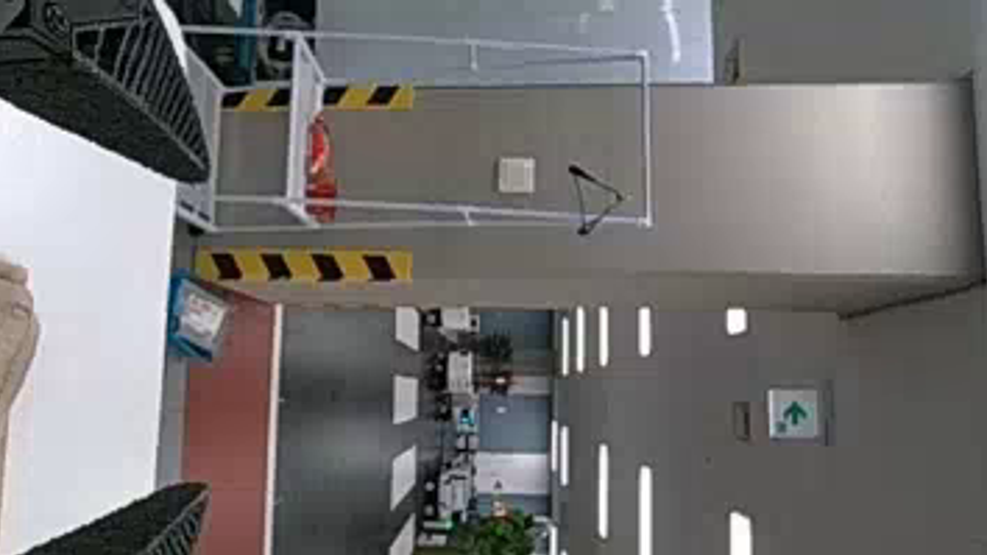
The sign at <793, 403> is approximately 22cm in width.
The range from the camera to the sign at <793, 403> is 285cm.
